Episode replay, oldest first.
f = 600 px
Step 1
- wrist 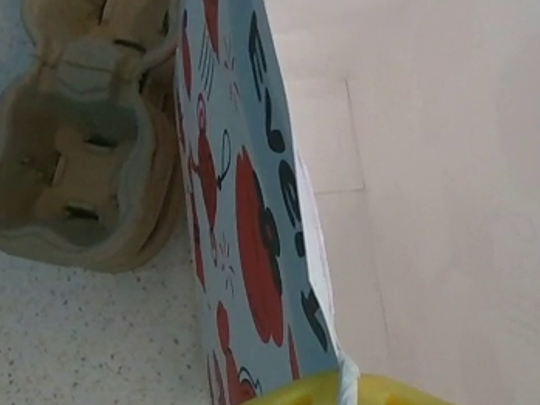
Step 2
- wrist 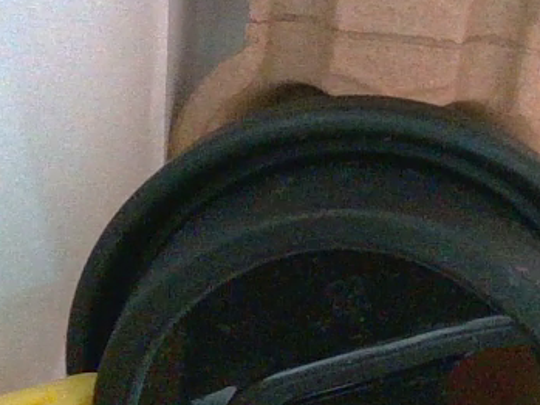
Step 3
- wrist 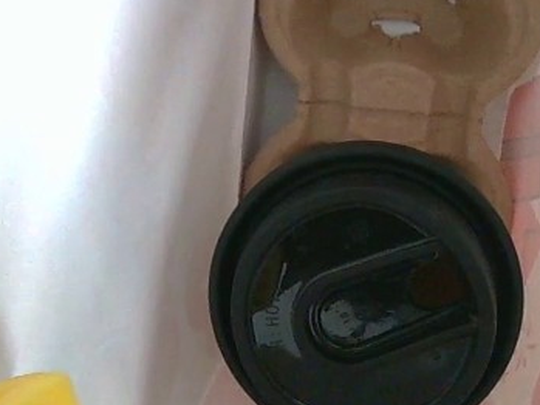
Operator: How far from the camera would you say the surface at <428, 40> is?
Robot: 25.0 cm
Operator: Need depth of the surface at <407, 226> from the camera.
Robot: 15.4 cm
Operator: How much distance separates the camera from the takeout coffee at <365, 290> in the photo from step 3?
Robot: 16.0 cm
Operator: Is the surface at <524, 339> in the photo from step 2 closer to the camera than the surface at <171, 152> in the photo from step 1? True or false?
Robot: True
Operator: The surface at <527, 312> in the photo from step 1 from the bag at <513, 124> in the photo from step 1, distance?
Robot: 6.7 cm
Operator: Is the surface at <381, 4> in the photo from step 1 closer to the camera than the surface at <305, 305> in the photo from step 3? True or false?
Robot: False
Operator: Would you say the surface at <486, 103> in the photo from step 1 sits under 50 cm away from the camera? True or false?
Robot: True
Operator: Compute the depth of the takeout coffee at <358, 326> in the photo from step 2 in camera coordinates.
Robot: 7.7 cm
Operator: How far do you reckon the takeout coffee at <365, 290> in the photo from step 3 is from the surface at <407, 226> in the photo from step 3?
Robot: 2.1 cm
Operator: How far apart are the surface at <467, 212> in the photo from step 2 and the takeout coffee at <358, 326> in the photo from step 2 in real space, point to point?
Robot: 2.0 cm
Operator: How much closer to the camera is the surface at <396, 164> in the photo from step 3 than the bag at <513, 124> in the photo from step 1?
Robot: 4.7 cm
